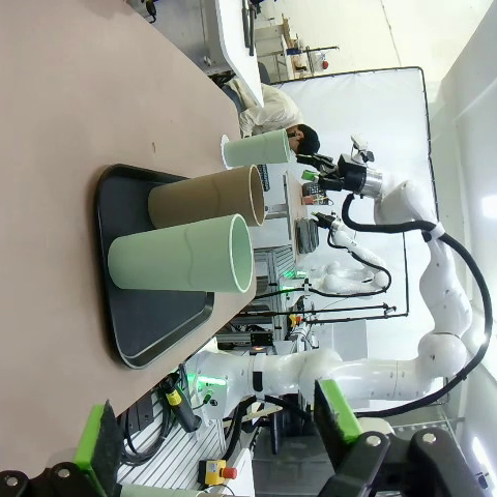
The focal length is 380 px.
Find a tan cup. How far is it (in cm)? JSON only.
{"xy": [230, 192], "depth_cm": 48.5}
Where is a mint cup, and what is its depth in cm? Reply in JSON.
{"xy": [204, 256], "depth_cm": 38.4}
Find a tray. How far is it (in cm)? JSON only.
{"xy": [147, 320], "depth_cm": 50.8}
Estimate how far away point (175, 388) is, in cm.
79.4
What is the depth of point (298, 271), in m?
2.779
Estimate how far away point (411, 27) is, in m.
3.837
